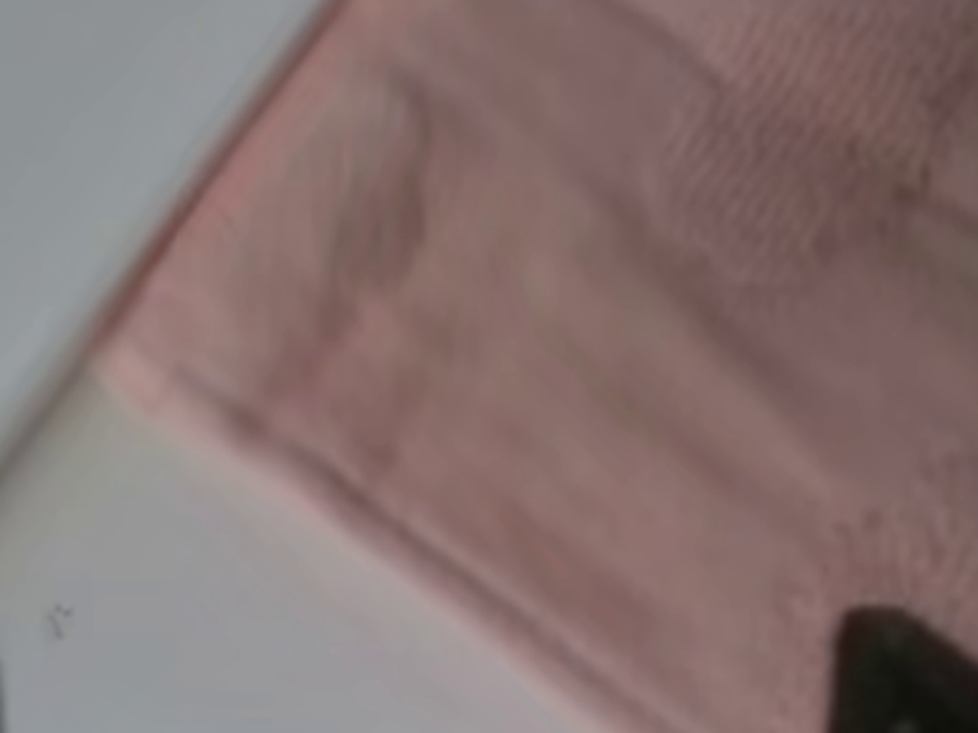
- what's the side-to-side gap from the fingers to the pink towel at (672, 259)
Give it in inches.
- 1.6 in right to line up with the pink towel at (672, 259).
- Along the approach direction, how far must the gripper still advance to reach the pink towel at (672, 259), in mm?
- 89 mm.
